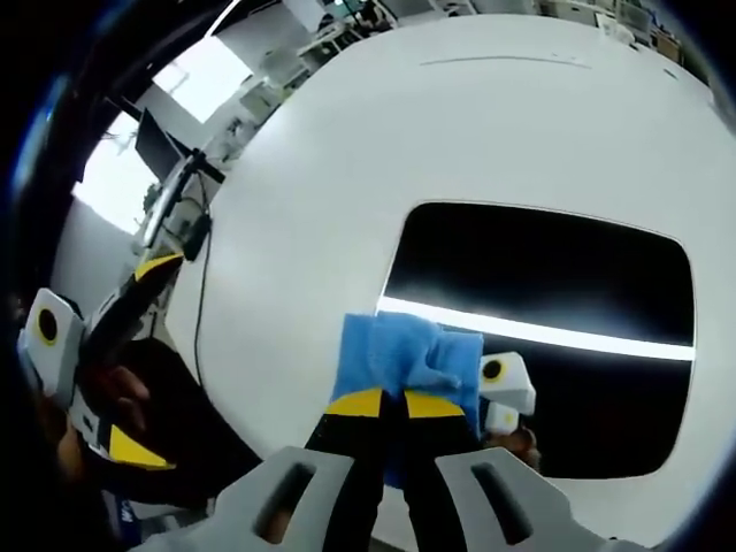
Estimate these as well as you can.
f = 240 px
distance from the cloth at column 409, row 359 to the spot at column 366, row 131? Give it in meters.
My estimate is 0.262 meters.
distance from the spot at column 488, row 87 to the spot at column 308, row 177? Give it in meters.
My estimate is 0.247 meters.
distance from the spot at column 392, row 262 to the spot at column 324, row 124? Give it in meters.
My estimate is 0.293 meters.
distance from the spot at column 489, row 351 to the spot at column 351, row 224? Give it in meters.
My estimate is 0.146 meters.
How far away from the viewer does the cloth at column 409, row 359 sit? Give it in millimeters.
It's 104 millimeters away.
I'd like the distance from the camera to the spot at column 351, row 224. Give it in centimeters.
About 20.0 centimeters.
